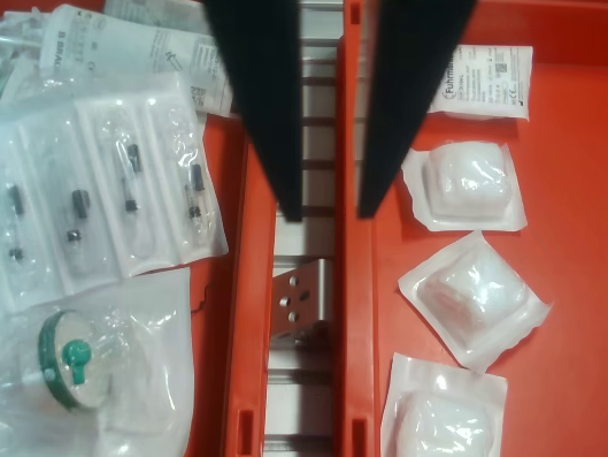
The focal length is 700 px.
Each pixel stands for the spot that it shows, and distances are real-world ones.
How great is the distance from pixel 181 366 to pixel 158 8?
261mm

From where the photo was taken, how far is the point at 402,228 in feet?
1.583

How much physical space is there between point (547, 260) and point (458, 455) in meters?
0.159

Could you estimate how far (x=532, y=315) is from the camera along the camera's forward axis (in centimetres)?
44.8

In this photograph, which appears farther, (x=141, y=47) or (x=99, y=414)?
(x=141, y=47)

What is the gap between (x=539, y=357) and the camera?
44.0 cm

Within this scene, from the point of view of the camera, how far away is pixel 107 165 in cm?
45.0

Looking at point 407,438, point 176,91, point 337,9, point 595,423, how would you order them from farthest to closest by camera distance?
point 337,9, point 176,91, point 595,423, point 407,438

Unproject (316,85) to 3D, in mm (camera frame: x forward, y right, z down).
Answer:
(547, 10, -111)

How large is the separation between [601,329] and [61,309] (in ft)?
1.114

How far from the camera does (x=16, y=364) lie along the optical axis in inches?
15.54

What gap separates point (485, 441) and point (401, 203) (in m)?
0.174

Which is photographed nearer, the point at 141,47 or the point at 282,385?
the point at 282,385

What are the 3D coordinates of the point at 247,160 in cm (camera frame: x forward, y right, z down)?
(41.6, -3.3, -4.0)

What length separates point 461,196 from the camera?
0.469 metres

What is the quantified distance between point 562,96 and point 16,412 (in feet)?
1.452

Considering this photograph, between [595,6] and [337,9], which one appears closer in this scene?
[595,6]

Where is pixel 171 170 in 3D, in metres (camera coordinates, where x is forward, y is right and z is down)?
(0.464, -0.087, -0.038)

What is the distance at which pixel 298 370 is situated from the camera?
1.424 ft

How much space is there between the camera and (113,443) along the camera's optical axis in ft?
1.291

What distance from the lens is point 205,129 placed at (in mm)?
517

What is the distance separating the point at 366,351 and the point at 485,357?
109 mm

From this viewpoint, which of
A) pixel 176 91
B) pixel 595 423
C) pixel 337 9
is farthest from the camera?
pixel 337 9
